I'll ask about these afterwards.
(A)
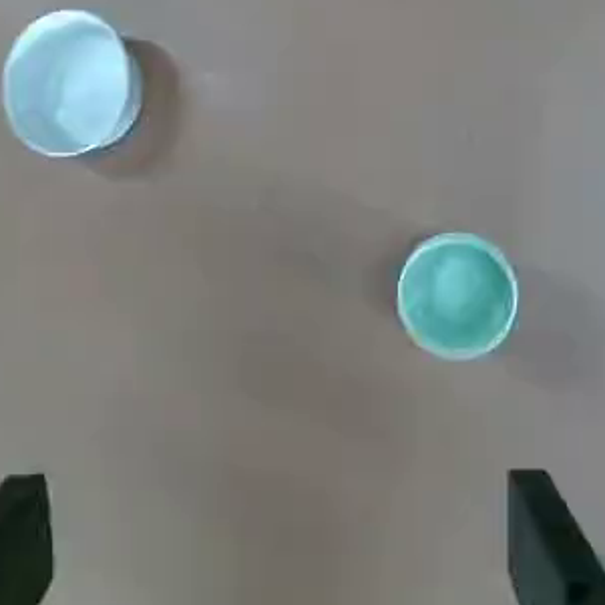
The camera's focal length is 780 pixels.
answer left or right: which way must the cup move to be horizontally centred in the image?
Left.

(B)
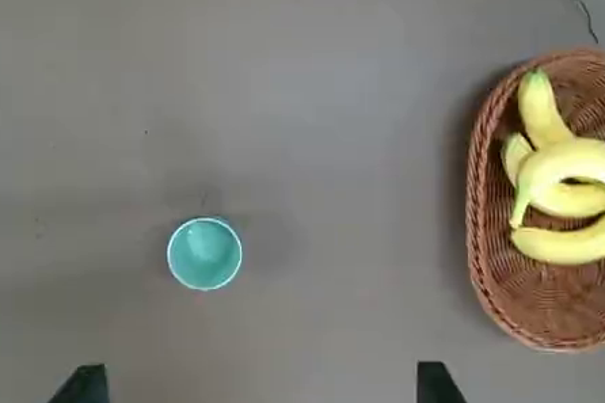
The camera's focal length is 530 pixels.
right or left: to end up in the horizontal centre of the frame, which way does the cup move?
Right.

